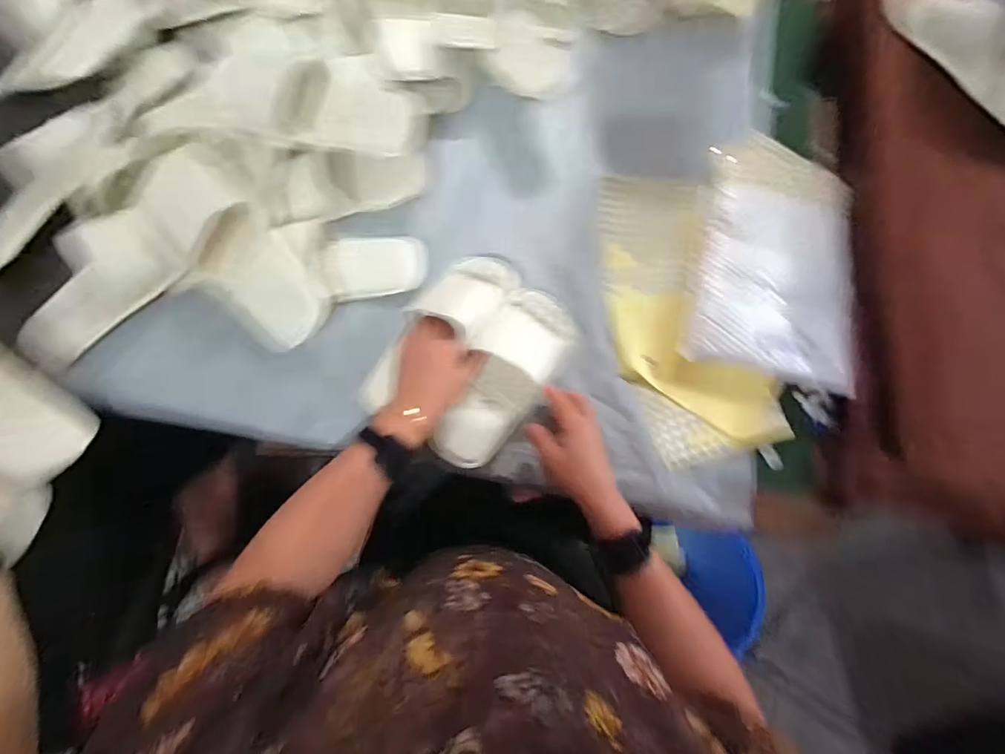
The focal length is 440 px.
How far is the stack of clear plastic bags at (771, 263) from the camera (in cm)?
58.2
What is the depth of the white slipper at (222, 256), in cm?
52.8
